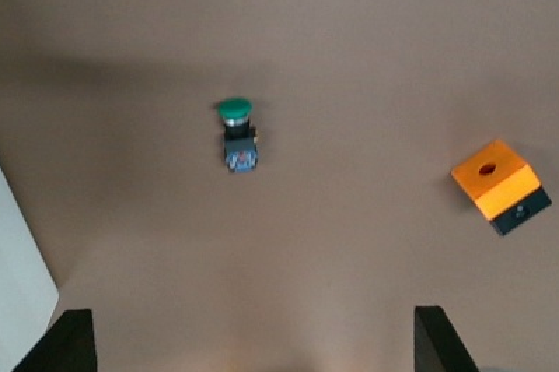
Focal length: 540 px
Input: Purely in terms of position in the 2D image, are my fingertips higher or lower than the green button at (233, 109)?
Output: lower
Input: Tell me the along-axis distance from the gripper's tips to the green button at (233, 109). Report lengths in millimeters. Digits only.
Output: 435
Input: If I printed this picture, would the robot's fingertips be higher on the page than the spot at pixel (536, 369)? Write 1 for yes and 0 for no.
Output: 1
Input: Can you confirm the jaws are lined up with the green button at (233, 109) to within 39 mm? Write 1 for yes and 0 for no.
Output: 0
